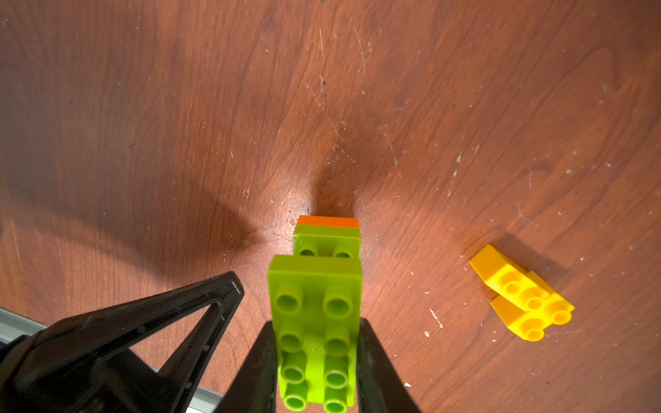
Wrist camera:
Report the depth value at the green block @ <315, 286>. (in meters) Around 0.077 m.
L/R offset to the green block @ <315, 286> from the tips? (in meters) Left: 0.002 m.
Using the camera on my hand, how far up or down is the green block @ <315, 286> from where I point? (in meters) Up: 0.030 m.
